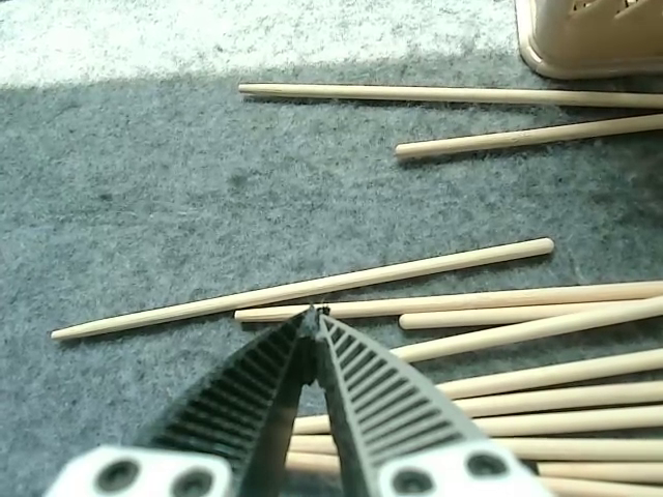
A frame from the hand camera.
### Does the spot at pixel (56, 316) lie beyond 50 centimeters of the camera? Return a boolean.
False

